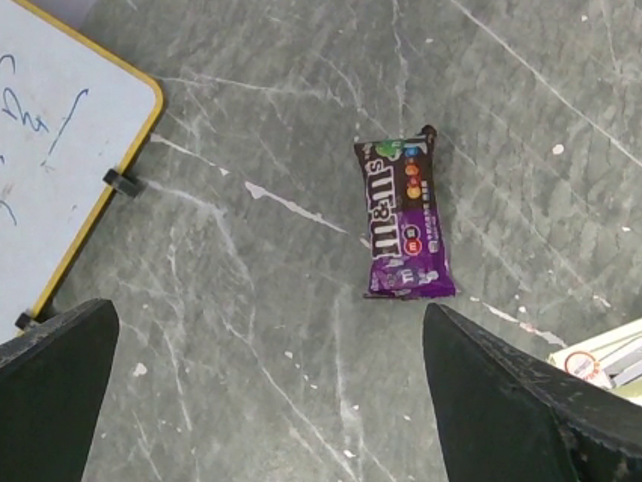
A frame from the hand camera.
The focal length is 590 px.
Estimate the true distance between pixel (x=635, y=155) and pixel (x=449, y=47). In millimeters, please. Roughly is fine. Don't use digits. one hundred fifty-three millimetres
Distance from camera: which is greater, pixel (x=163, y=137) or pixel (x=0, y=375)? pixel (x=163, y=137)
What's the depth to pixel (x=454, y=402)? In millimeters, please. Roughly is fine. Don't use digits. one hundred twenty-three millimetres
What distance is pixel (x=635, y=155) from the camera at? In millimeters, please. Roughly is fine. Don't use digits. three hundred ninety millimetres
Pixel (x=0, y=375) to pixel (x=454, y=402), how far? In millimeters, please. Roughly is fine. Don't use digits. eighty-six millimetres
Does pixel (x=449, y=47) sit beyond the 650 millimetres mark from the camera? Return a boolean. false
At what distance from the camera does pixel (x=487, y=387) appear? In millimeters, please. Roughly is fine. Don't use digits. one hundred two millimetres
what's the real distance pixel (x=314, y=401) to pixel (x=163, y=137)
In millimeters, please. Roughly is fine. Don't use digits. two hundred seventy-one millimetres
